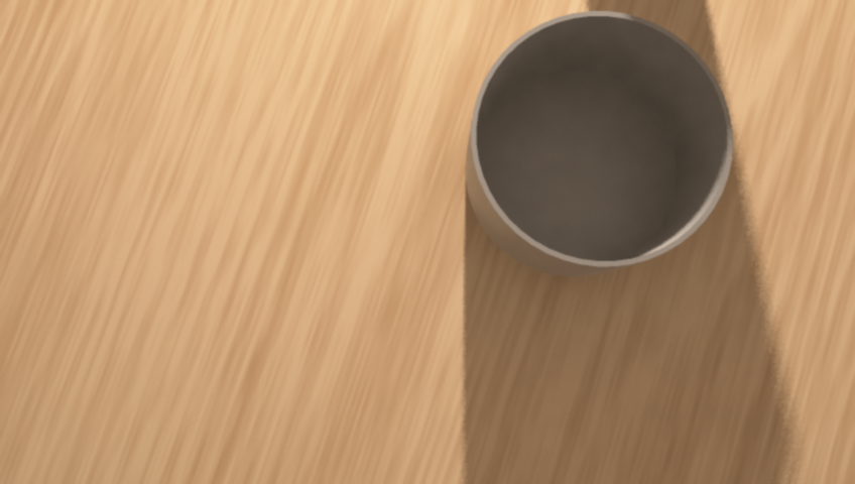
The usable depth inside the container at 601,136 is 6.3 cm.
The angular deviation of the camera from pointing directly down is 7°.
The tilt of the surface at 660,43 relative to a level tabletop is 90°.
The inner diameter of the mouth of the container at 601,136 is 10.3 cm.
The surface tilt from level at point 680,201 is 88°.
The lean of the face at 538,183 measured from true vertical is 90°.
